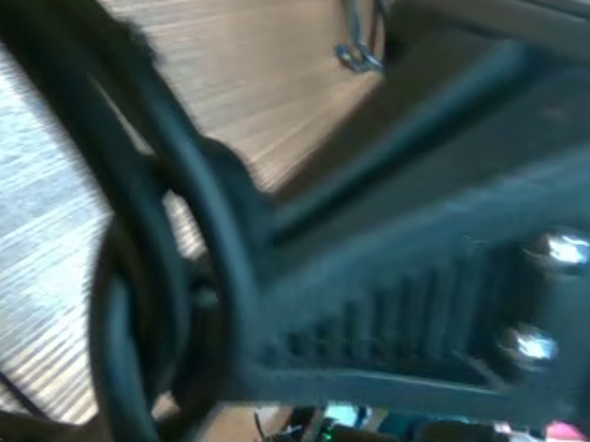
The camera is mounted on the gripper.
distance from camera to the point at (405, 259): 0.085 m
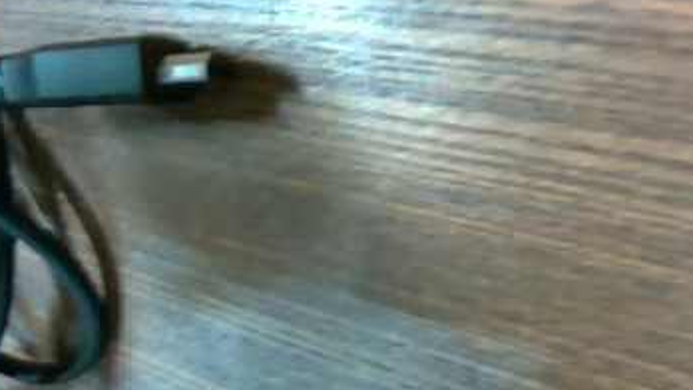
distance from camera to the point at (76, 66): 0.105 m
